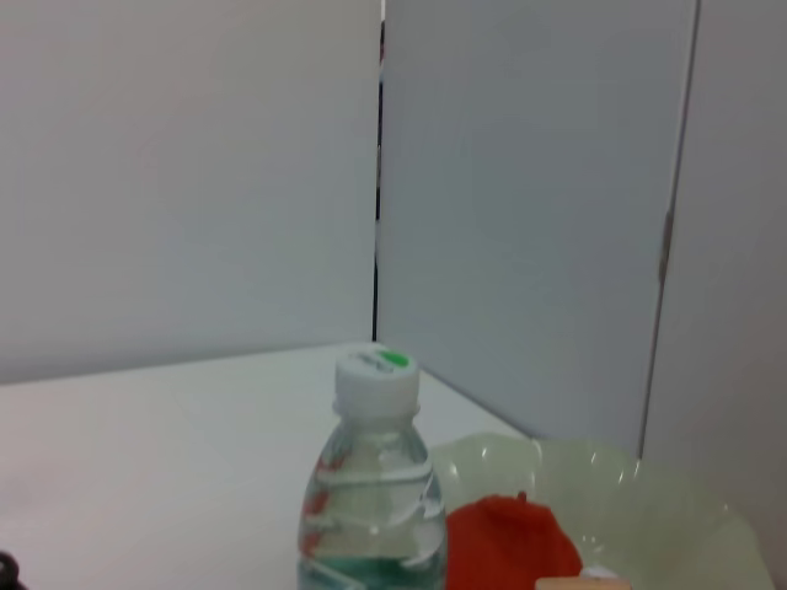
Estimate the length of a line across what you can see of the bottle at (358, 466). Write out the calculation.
Real size ≈ 4.7 cm
Endpoints: (315, 466), (433, 466)
Apparent size = 433 - 315 = 118 px
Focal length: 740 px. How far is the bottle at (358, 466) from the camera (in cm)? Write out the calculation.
Distance from the camera = focal length × real size / apparent size = 740 × 4.7 / 118 = 29.5 cm
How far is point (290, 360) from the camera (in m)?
0.794
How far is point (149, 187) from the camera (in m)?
0.734
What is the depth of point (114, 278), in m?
0.743
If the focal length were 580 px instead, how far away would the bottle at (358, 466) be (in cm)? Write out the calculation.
Distance from the camera = focal length × real size / apparent size = 580 × 4.7 / 118 = 23.1 cm
